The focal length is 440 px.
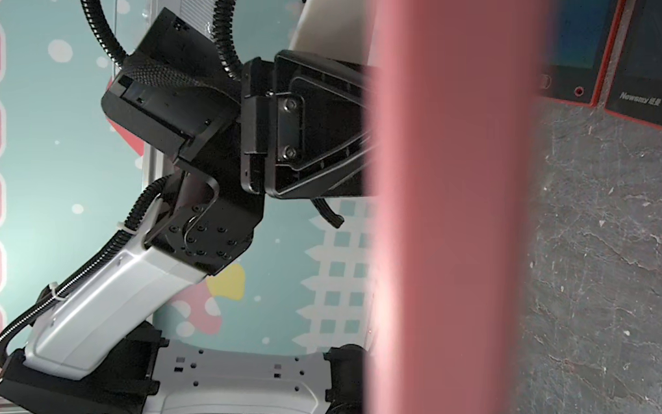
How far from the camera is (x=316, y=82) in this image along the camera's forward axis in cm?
22.7

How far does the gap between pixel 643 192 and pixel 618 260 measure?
0.163 feet

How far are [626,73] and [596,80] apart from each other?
0.030 m

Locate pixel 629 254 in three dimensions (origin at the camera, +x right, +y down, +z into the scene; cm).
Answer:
(21.1, 3.2, 27.5)

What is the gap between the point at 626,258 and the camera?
27.8 cm

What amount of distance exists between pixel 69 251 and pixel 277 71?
2.319 ft

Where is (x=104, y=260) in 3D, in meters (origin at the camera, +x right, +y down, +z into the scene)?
(-0.181, 0.040, 0.406)

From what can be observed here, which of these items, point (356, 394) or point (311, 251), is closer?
point (356, 394)

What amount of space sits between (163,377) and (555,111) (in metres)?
0.454

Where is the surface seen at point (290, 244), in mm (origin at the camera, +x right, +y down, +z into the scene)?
(-67, 63, 860)

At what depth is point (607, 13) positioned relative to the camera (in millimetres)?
307

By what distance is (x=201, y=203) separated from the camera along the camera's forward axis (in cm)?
34.1

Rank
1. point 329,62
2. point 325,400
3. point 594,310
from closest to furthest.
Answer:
point 329,62 < point 594,310 < point 325,400

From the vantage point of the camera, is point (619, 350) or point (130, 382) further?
point (130, 382)

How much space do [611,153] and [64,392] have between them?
504mm

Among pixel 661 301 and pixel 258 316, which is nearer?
pixel 661 301

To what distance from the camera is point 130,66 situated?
0.273m

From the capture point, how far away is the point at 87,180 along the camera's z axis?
2.558 ft

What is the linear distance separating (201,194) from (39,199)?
565mm

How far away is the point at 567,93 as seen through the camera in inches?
13.78

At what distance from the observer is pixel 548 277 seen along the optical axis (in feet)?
1.188

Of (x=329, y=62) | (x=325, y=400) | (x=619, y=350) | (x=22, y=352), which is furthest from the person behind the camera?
(x=325, y=400)

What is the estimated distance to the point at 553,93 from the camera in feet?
1.210
